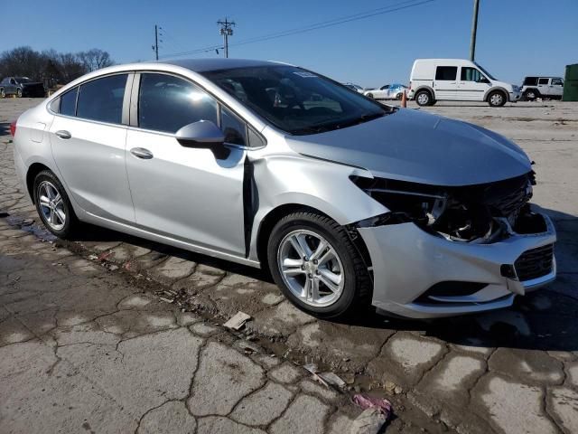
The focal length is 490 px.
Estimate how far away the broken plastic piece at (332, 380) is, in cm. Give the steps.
Edge pixels: (321, 373), (343, 387)
Actual size: about 13.5 cm
Size in the image = sqrt((343 - 321)^2 + (387 - 373)^2) = 26 px
Distance from the camera = focal length * actual size / size in the image = 490 * 13.5 / 26 = 254.4 cm
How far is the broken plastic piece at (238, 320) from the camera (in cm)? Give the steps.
Edge pixels: (228, 328), (247, 313)
Actual size: about 14.9 cm
Size in the image = sqrt((247 - 228)^2 + (328 - 313)^2) = 24 px
Distance from the camera = focal length * actual size / size in the image = 490 * 14.9 / 24 = 304.2 cm
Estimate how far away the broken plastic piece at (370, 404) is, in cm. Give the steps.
Edge pixels: (352, 396), (392, 410)
Actual size: about 19.6 cm
Size in the image = sqrt((392 - 352)^2 + (410 - 396)^2) = 42 px
Distance from the camera = focal length * actual size / size in the image = 490 * 19.6 / 42 = 228.7 cm
